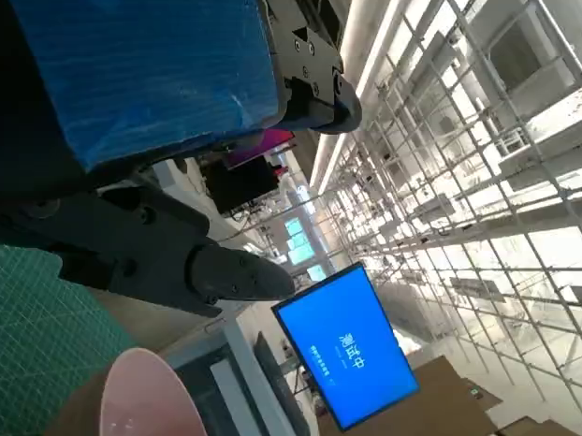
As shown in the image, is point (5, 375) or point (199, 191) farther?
point (199, 191)

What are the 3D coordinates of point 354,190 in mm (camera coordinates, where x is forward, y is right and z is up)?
(6041, 1032, 449)

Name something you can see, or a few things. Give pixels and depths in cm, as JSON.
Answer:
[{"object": "bright blue screen", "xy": [349, 356], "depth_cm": 126.1}]

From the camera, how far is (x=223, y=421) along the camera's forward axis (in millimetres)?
1161

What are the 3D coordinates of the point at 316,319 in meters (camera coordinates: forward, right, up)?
(1.241, 0.087, -0.345)

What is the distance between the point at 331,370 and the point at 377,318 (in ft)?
0.78

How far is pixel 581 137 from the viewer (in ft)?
7.89

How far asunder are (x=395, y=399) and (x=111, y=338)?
1.10m

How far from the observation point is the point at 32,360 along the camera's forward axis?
34.2 cm

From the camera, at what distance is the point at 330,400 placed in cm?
125.3

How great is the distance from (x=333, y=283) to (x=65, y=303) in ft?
3.02

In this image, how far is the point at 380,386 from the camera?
4.174ft

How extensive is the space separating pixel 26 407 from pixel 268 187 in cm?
159.1

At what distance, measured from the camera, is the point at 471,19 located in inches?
112.04

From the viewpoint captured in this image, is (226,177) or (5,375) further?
(226,177)

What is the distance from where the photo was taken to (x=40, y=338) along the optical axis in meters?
0.37

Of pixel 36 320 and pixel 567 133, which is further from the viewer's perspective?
pixel 567 133

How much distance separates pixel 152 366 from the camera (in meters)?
0.35
